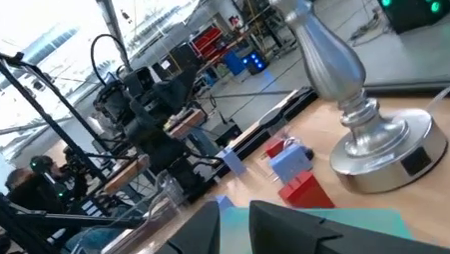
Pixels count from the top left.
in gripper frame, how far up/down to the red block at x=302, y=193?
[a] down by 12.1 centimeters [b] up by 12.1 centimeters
a
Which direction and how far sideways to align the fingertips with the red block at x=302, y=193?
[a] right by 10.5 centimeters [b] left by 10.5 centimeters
a
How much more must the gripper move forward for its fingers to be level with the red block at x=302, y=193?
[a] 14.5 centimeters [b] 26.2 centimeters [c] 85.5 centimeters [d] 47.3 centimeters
b
